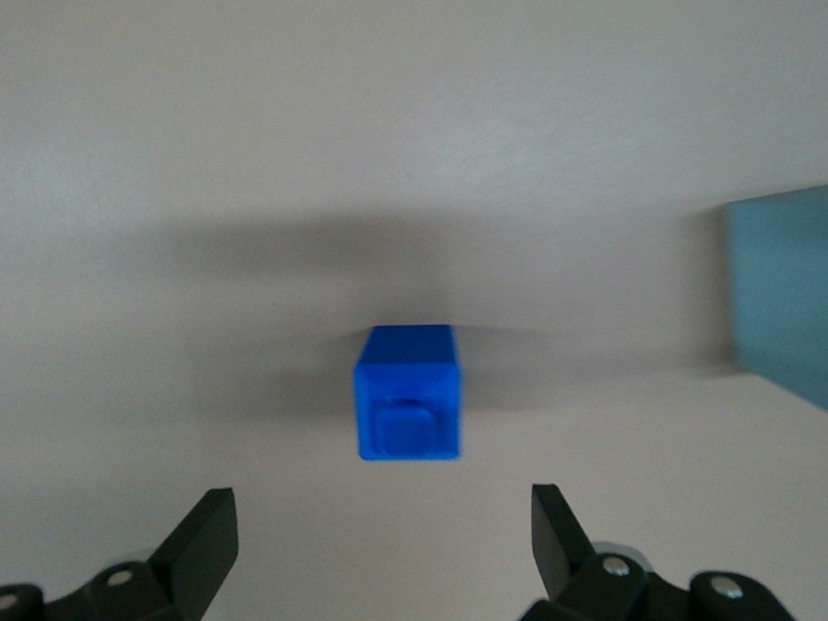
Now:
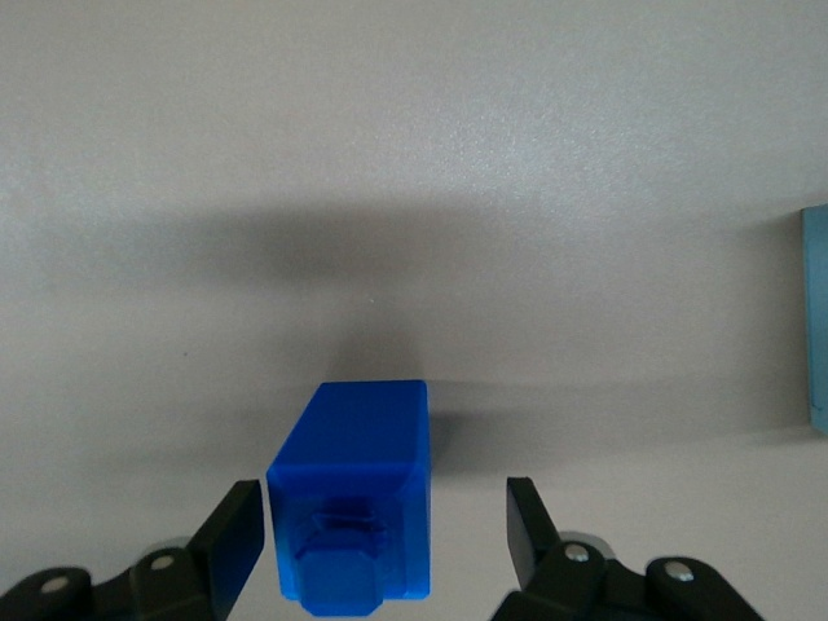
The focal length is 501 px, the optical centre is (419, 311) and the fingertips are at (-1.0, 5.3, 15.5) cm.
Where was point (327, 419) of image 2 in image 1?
[386, 344]
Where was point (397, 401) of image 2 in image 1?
[435, 334]
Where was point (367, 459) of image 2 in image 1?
[420, 362]
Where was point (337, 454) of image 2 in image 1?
[399, 360]
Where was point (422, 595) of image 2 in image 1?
[452, 456]
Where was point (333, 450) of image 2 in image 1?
[396, 358]
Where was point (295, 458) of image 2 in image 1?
[372, 361]
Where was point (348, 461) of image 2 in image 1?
[408, 363]
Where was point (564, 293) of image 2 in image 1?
[554, 263]
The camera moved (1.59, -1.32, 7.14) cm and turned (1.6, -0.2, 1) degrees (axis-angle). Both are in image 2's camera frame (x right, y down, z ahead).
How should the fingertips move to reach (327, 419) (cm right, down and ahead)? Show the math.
Same point in image 1: (386, 344)
Lens distortion: small
Without the rotation = (386, 344) rotated by (-1.6, 0.2, -1) degrees = (388, 359)
Parallax in x = 388 - 327 = 61 px
Pixels from centre = 388 - 419 = -31 px
Depth = (focal length · move right - pixels from centre · move ahead) / parallax = (501 · 1.59 - (-31) · 7.14) / 61 = (796.59 - (-221.34)) / 61 = 1017.93 / 61 = 16.7 cm
Right of the camera = (x - centre x) · depth / focal length = (327 - 419) · 16.7 / 501 = -3.1 cm
Down from the camera = (y - centre y) · depth / focal length = (419 - 311) · 16.7 / 501 = 3.6 cm
From the fingertips = (right, down, depth) - fingertips = (-3.1, 3.6, 16.7) - (-1.0, 5.3, 15.5) = (-2.1, -1.7, 1.2) cm
Between the fingers? maybe
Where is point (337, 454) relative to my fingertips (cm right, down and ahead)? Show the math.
Same point in image 1: (399, 360)
Lens distortion: small
Without the rotation = (399, 360) rotated by (-1.6, 0.2, -1) degrees = (402, 374)
Parallax in y = 374 - 454 = -80 px
Pixels from centre = 374 - 311 = 63 px
Depth = (focal length · move down - pixels from centre · move ahead) / parallax = (501 · (-1.32) - 63 · 7.14) / (-80) = (-661.32 - 449.82) / (-80) = -1111.14 / (-80) = 13.9 cm
Right of the camera = (x - centre x) · depth / focal length = (337 - 419) · 13.9 / 501 = -2.3 cm
Down from the camera = (y - centre y) · depth / focal length = (454 - 311) · 13.9 / 501 = 4.0 cm
From the fingertips = (right, down, depth) - fingertips = (-2.3, 4.0, 13.9) - (-1.0, 5.3, 15.5) = (-1.3, -1.3, -1.6) cm
Between the fingers? maybe
